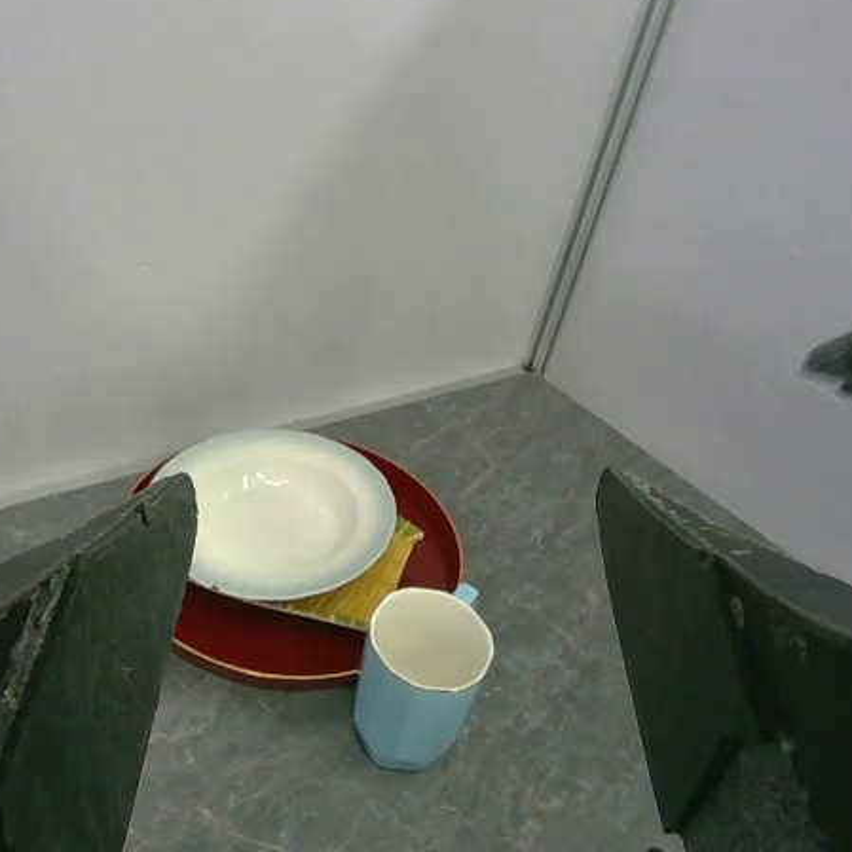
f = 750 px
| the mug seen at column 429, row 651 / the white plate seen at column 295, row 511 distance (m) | 0.233 |
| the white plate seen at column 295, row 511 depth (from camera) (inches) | 26.2 |
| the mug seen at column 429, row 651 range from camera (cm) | 47.2 |
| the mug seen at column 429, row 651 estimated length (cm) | 12.0 |
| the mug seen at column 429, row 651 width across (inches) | 2.9 |
